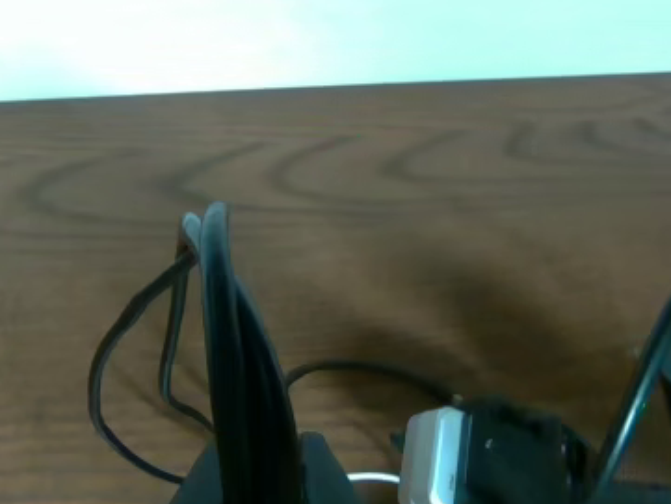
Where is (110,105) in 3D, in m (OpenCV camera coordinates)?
(-0.200, -0.130, 0.517)

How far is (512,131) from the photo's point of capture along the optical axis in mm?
620

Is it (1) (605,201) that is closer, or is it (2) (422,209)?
(2) (422,209)

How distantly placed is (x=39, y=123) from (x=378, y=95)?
0.316m

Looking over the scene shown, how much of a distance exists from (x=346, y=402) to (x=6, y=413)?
0.231 m

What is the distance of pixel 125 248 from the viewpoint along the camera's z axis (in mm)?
452

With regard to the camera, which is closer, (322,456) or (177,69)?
(322,456)

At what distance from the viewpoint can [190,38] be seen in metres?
0.493

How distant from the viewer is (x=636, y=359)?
0.516 metres

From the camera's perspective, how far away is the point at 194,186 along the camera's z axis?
496 mm

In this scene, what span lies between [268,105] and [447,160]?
17.5cm

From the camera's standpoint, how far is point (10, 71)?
467mm

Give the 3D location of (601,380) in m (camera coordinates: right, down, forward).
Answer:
(0.207, 0.101, 0.499)

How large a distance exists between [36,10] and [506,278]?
430 mm

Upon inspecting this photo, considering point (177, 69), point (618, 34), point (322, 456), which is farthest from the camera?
point (618, 34)

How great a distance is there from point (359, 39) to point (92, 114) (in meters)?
0.248

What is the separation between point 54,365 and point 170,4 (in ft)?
0.938

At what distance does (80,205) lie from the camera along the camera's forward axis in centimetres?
46.0

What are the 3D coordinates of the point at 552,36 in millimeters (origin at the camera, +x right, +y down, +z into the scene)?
(214, -214, 624)

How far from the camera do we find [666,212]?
0.613 meters

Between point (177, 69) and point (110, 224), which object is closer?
point (110, 224)

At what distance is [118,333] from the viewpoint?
41.7 centimetres

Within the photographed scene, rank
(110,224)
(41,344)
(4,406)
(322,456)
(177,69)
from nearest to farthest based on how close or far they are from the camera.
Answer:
(322,456) < (4,406) < (41,344) < (110,224) < (177,69)
